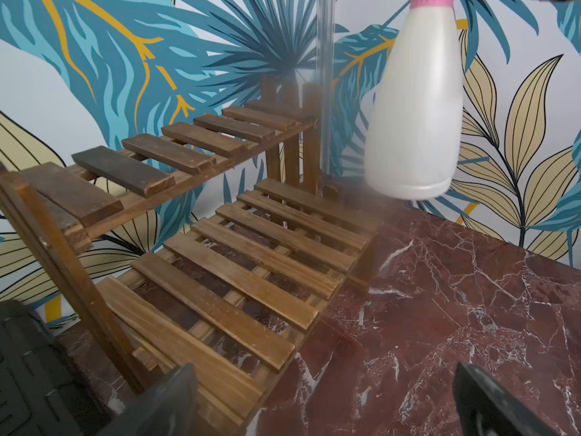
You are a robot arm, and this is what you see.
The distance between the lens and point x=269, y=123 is 13.1 in.
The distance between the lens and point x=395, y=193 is 9.1 in.
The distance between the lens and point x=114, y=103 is 17.2 in.
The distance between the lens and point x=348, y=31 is 26.4 in.
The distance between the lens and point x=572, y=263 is 21.7 in.
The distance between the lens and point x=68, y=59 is 15.2 in.
